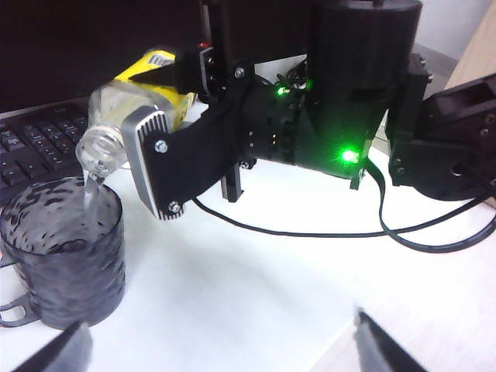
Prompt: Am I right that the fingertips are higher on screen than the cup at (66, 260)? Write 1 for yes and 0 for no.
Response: 0

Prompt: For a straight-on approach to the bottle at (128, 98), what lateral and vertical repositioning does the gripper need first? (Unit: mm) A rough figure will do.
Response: left 80mm and up 14mm

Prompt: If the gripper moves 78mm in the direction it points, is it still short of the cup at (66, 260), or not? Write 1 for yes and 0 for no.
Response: 1

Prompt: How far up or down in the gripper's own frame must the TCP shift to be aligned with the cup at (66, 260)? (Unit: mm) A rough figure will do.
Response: down 71mm

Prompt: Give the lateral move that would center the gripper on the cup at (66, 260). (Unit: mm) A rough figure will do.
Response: left 112mm

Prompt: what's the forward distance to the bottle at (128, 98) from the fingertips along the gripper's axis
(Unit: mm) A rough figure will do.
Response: 179mm

